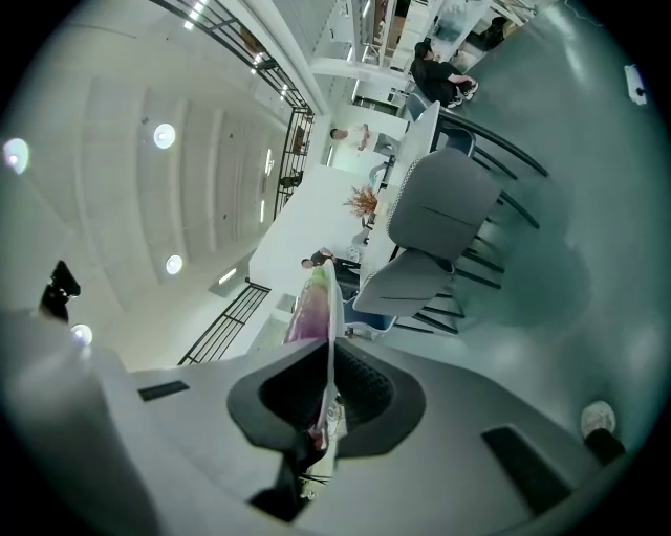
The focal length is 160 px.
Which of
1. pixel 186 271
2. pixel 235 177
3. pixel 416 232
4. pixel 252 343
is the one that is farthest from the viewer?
pixel 235 177

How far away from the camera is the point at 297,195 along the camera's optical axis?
375.2 cm

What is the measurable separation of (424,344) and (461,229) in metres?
1.213

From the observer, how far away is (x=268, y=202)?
26.509ft

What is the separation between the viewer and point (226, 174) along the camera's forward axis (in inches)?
204.74

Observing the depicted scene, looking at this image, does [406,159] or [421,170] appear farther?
[406,159]

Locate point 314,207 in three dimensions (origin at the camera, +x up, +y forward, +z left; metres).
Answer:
(1.448, 3.821, 0.499)

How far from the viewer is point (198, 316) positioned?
3.774 m

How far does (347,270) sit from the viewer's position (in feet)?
13.519

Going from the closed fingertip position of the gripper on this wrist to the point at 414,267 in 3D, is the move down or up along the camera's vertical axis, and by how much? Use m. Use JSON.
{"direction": "up", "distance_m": 0.044}

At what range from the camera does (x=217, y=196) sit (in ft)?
17.266

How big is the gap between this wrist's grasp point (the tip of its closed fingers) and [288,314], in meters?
5.043

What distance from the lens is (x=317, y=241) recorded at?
13.832ft

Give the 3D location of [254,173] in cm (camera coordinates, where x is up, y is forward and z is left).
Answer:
(452.1, 664.0, 389.5)

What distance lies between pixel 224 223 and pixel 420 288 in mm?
8000

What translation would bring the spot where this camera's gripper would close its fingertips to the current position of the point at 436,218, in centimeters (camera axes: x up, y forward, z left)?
(22.3, 39.2, -37.5)

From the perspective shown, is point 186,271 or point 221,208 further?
point 221,208

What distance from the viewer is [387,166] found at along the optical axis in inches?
98.45

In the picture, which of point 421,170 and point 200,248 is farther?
point 200,248

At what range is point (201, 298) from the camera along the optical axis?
431.5 centimetres

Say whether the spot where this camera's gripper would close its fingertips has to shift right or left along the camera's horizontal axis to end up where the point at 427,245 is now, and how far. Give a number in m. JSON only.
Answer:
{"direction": "right", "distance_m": 0.380}

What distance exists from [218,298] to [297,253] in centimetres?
317.1

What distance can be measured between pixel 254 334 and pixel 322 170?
14.873 feet

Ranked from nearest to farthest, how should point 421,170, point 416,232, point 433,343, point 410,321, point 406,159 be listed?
point 421,170
point 416,232
point 406,159
point 433,343
point 410,321

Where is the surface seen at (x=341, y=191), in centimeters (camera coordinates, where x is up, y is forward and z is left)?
(175.4, 352.2, -17.3)

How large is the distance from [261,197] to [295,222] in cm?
553.7

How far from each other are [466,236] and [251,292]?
597.1cm
